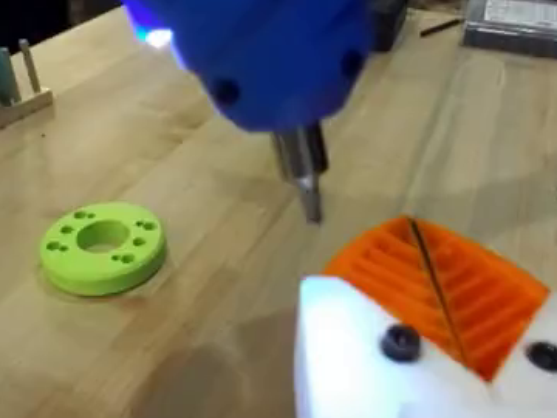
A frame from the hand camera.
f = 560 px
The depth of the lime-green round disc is 433mm.
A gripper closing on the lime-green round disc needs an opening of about 86mm.
